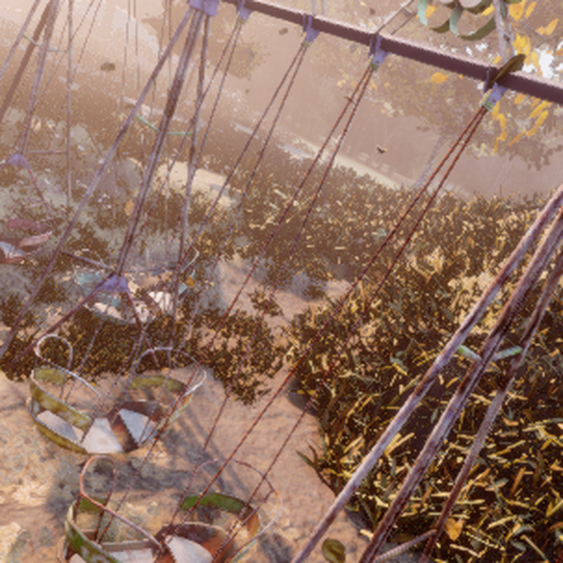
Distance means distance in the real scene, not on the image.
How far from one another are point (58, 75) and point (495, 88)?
103ft

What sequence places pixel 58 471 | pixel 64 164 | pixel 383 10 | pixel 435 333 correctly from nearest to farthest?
pixel 58 471
pixel 435 333
pixel 64 164
pixel 383 10

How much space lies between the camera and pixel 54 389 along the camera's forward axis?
9.14 metres

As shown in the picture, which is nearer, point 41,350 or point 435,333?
point 41,350

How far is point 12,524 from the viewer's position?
21.9 ft

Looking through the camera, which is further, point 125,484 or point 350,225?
point 350,225

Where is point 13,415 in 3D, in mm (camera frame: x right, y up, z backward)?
(-3739, -1896, -8236)

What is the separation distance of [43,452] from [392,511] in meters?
5.29

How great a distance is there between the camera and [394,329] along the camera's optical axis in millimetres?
12010

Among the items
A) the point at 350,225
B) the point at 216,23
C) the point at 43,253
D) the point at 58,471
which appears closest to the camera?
the point at 58,471

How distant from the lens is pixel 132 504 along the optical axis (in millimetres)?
7634

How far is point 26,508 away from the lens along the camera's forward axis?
7.11m

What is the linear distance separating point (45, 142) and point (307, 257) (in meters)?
9.48

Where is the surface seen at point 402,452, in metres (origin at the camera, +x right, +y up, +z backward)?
(2.16, -3.08, -10.42)

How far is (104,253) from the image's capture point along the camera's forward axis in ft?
50.1

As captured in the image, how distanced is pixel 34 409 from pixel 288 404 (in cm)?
513

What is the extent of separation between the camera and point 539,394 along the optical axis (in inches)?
410

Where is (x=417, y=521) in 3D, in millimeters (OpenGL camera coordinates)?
(2064, -3660, -8796)

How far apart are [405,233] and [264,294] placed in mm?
8403

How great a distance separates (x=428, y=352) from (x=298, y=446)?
309 centimetres

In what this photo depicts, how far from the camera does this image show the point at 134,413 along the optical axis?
29.6 ft

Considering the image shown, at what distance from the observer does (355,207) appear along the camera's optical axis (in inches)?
1000

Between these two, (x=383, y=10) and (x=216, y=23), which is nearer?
(x=216, y=23)
